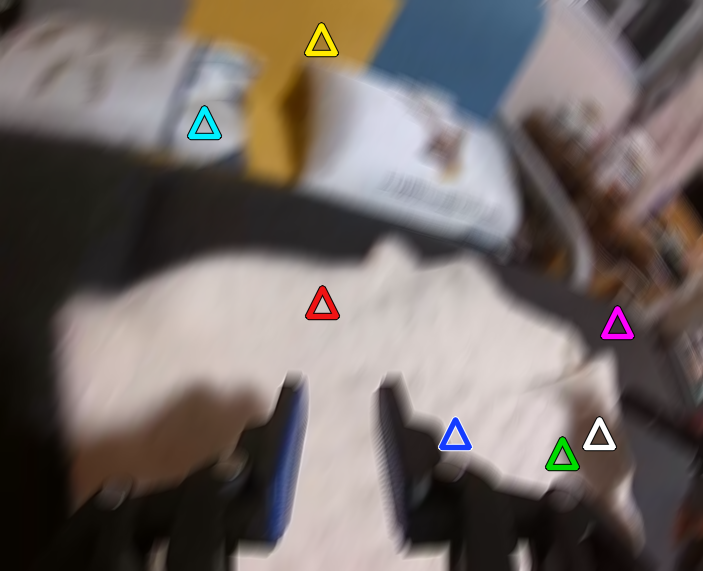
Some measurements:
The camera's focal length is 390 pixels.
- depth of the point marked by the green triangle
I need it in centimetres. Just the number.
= 26.3
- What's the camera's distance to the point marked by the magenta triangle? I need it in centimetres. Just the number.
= 55.5
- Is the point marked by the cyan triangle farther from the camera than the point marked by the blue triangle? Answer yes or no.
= Yes.
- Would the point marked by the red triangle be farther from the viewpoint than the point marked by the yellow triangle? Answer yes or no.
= No.
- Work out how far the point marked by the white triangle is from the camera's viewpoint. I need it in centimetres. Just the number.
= 29.0
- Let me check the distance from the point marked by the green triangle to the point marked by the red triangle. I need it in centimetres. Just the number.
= 23.3
